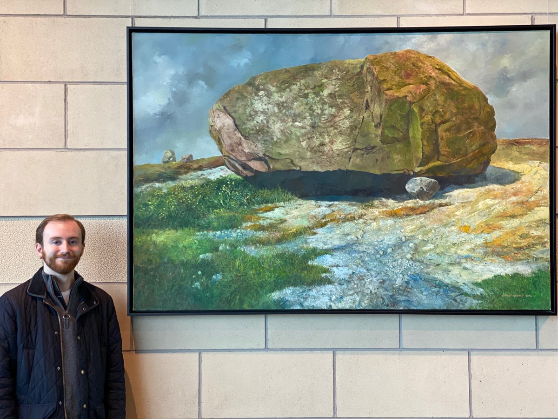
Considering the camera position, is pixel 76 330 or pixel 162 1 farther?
pixel 162 1

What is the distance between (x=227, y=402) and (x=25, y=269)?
3.59 feet

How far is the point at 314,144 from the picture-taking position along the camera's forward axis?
6.82 ft

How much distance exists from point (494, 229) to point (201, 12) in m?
1.66

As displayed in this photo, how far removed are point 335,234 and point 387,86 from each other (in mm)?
721

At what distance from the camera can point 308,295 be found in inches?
80.4

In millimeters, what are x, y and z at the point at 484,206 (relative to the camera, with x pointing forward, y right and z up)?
(2057, 929, 14)

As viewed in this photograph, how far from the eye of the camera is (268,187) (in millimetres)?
2072

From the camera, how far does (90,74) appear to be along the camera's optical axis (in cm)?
209

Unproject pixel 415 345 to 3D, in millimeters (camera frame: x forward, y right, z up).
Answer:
(2061, 621, -617)

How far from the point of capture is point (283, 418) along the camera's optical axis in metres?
2.05

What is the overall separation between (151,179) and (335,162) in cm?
84

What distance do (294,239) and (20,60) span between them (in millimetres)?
1498

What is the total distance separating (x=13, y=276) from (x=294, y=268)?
1271mm

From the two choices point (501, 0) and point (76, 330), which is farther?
point (501, 0)

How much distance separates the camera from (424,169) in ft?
6.79

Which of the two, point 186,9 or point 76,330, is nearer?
point 76,330

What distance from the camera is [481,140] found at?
81.4 inches

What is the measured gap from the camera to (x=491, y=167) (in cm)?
207

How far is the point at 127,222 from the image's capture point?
6.68 ft

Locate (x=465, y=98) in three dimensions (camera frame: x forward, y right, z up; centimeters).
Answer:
(207, 85, 51)
